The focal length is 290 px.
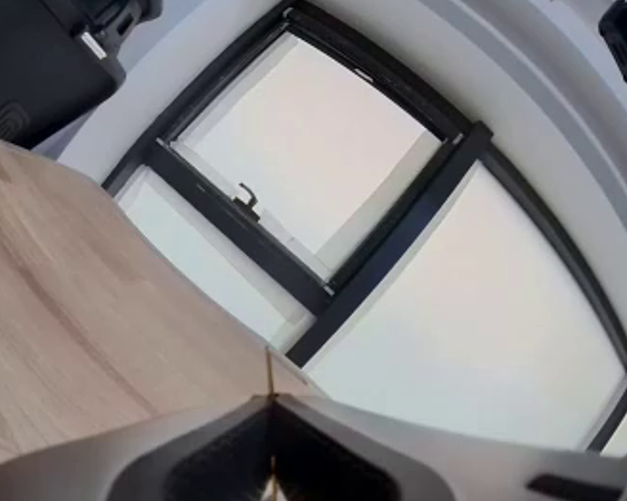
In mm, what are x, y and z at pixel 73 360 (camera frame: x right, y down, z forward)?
(-184, 87, 168)

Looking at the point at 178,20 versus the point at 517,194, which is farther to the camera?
the point at 517,194

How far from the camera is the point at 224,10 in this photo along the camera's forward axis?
27.86 inches

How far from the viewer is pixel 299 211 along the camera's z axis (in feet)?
3.203

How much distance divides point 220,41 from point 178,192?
1.754 ft

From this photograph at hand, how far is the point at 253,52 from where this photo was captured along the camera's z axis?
0.907 metres

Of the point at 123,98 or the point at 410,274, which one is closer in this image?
the point at 123,98

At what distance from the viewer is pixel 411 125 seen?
3.324ft

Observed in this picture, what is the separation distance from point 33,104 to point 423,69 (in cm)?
117.8

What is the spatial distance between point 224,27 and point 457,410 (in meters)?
1.593

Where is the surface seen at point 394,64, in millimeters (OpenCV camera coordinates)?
(317, -684, 966)

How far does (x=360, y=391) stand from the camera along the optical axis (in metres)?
0.965

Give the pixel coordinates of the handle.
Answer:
(270, 387)

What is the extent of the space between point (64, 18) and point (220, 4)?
53.9cm

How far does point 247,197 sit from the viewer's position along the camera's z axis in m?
0.924

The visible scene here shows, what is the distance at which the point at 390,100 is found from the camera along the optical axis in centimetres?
99.3

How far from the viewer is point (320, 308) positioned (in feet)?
2.947
